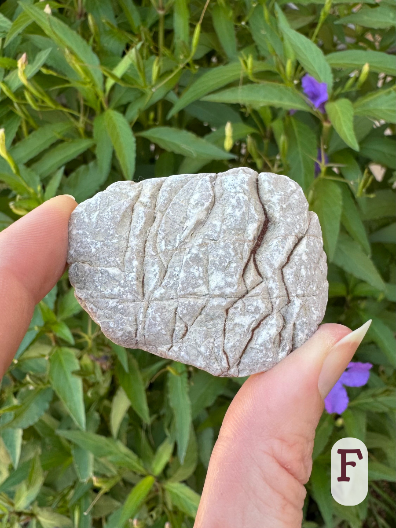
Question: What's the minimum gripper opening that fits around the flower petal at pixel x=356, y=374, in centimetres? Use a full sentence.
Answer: To fit around the flower petal at pixel x=356, y=374, the fingers should spread 2.1cm.

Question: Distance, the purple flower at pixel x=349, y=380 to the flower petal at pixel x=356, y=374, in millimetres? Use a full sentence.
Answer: The 3D distance between the purple flower at pixel x=349, y=380 and the flower petal at pixel x=356, y=374 comes to 6mm.

